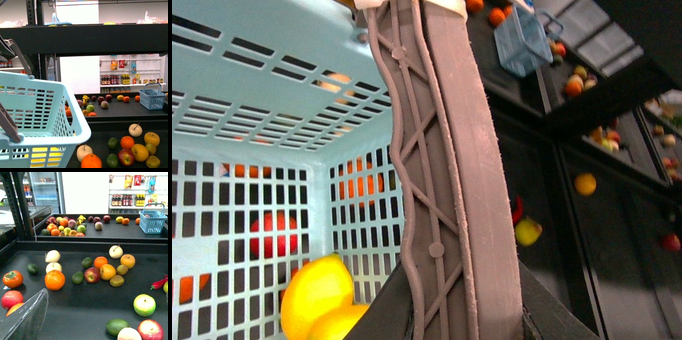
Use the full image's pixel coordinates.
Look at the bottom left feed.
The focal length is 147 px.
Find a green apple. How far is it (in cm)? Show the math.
Position in the image: (144, 305)
Opposite edges: (138, 314), (150, 296)
Span in pixels = √((150 − 138)² + (314 − 296)²) = 22 px
Physical span ≈ 8.8 cm
Distance from the camera = focal length × physical span ÷ span in pixels = 147 × 8.8 ÷ 22 = 58.8 cm
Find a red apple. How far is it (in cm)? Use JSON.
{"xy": [150, 332], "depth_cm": 45.7}
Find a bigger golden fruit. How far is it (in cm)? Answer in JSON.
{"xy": [107, 271], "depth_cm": 74.7}
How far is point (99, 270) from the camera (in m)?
0.786
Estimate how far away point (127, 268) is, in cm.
83.4
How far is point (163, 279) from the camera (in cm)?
74.0
